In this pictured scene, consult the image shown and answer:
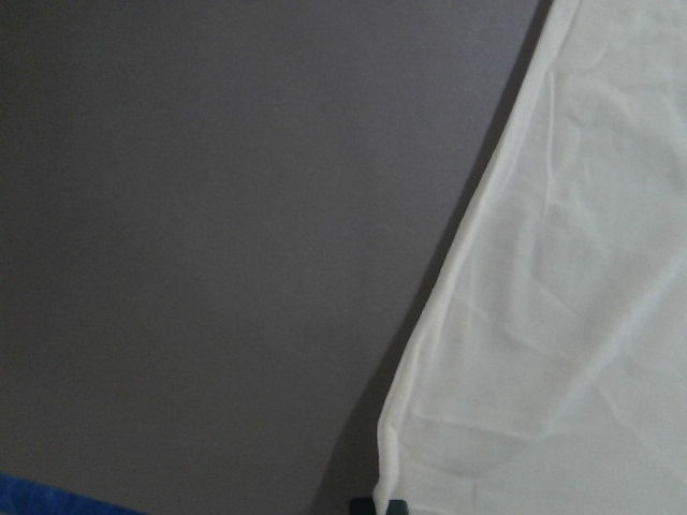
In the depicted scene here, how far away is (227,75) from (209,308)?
0.071m

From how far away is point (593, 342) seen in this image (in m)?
0.185

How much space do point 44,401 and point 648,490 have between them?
0.214 meters

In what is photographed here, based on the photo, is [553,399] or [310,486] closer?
[310,486]

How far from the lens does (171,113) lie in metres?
0.148

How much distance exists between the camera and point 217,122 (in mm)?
151

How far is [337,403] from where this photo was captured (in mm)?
160

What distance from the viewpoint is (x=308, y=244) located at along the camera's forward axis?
15.8 centimetres

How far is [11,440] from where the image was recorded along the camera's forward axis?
0.456 ft

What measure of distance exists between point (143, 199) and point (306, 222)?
0.049 meters

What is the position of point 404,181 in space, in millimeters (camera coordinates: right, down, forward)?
(20, -26, 166)

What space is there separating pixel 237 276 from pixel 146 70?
0.066 meters

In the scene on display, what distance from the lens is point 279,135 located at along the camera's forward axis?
0.511 ft

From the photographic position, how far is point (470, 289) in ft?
0.577

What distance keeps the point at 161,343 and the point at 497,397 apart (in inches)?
4.45

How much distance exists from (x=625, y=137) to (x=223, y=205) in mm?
152

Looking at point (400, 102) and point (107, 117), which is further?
point (400, 102)

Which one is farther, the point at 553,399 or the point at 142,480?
the point at 553,399

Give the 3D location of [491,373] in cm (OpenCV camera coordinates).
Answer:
(5.1, 4.0, 17.4)

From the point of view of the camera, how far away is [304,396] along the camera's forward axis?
15.7 centimetres

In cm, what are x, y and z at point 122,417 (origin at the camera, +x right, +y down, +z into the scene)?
(-6.4, 4.6, 14.5)
